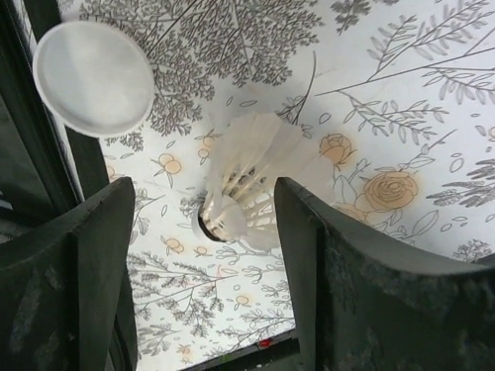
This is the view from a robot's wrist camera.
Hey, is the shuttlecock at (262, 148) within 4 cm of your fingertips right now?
Nope.
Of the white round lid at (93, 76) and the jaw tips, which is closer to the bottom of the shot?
The jaw tips.
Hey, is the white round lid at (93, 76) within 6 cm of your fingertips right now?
Nope.
